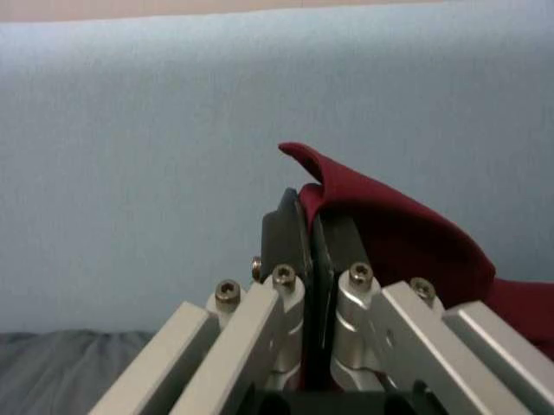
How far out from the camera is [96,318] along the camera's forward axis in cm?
51.4

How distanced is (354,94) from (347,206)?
0.306 meters

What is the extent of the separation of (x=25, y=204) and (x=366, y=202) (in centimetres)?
53.2

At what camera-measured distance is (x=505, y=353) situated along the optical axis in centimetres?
6.6

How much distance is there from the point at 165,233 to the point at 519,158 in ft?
1.831

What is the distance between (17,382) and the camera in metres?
0.402

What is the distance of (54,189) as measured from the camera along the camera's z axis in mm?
430

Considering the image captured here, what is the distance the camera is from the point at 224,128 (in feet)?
1.331

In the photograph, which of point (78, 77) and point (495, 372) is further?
point (78, 77)

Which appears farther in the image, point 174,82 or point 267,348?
point 174,82

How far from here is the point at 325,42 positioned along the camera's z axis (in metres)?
0.381

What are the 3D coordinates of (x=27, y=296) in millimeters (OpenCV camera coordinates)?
(-437, 115, 492)

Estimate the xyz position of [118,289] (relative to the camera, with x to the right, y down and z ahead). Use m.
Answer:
(-0.276, 0.105, 0.493)

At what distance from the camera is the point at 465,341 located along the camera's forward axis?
73 millimetres

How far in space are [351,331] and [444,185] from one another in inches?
16.66

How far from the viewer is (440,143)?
413 mm

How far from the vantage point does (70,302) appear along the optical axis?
500 millimetres

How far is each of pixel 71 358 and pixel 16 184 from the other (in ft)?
0.722

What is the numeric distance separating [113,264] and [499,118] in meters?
0.628

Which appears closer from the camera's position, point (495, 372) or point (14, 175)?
point (495, 372)

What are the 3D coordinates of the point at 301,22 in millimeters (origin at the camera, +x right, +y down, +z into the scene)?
(38, -195, 387)
